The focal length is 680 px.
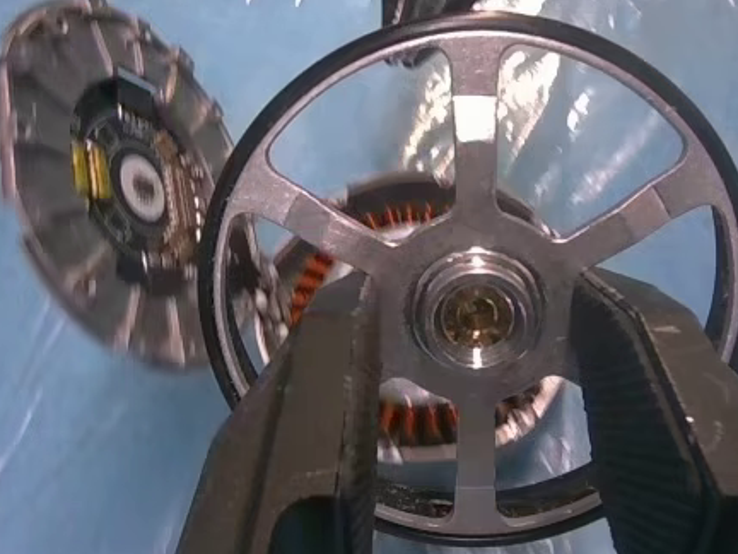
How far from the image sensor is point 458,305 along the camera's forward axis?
96 mm

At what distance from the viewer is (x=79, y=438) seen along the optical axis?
8.33 inches

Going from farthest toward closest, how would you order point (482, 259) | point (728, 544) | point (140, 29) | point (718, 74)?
1. point (718, 74)
2. point (140, 29)
3. point (482, 259)
4. point (728, 544)

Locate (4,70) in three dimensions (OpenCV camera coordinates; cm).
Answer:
(-7.1, -4.0, 13.2)

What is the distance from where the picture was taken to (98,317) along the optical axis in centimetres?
13.2

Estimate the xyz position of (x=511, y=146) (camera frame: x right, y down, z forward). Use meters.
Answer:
(0.057, -0.052, 0.265)

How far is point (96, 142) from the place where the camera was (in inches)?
5.99

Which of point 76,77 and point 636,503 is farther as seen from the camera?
point 76,77

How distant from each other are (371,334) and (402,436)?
8.5 centimetres

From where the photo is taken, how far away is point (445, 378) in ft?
0.324

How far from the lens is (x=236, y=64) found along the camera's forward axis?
0.303 meters

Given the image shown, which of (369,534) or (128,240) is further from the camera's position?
(128,240)

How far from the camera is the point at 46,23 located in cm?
14.5

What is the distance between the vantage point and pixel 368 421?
71 millimetres

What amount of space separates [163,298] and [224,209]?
6.5 centimetres

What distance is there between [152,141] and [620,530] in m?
0.142

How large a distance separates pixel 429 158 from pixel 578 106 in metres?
0.068

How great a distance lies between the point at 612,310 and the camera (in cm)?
7.8

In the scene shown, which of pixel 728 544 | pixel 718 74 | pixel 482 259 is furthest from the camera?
pixel 718 74

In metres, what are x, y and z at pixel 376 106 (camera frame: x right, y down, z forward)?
(0.004, -0.072, 0.283)

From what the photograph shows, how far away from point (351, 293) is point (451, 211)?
20mm

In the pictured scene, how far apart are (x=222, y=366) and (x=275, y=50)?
0.749 feet

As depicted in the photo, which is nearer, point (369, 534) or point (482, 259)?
point (369, 534)
